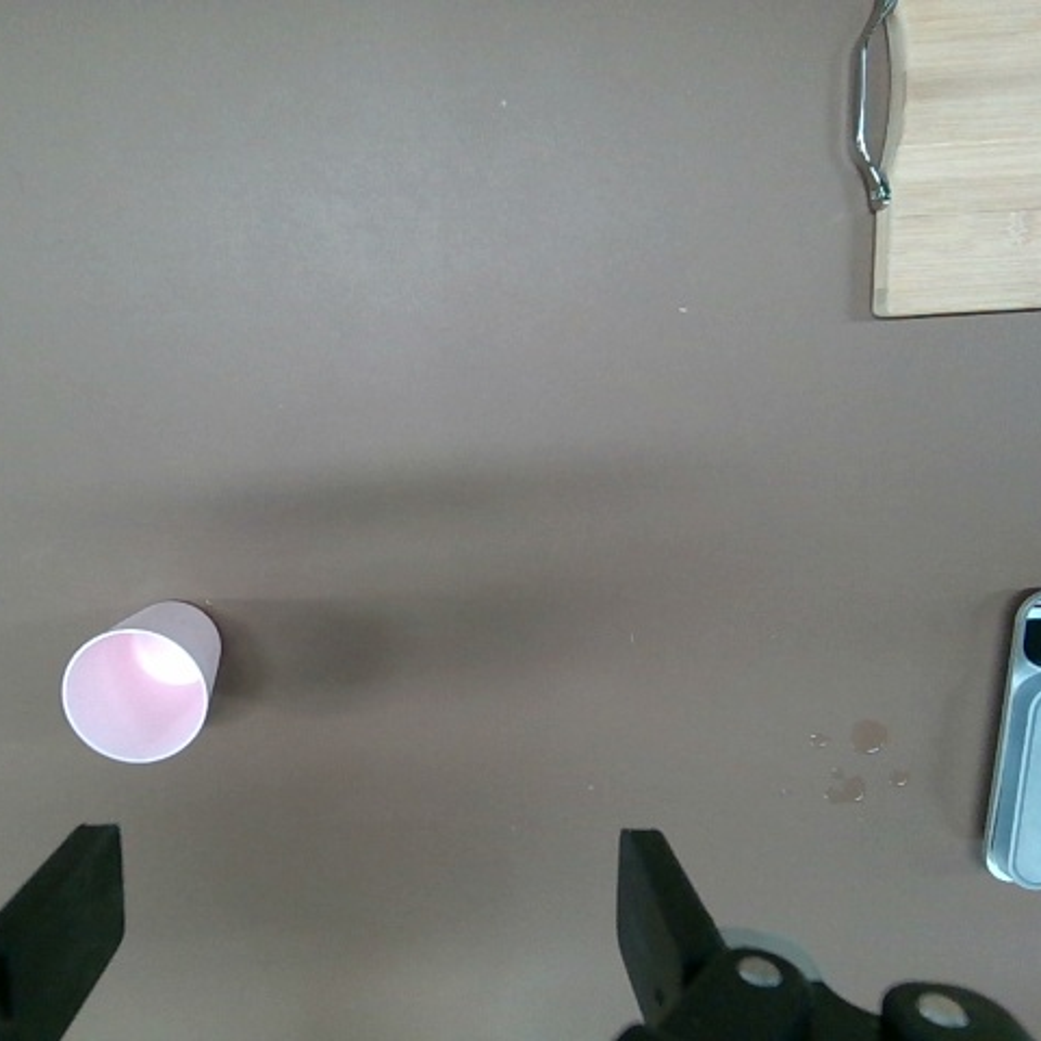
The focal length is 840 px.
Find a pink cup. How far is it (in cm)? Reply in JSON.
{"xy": [139, 684], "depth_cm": 49.8}
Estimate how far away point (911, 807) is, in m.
0.56
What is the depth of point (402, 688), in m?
0.53
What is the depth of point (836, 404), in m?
0.50
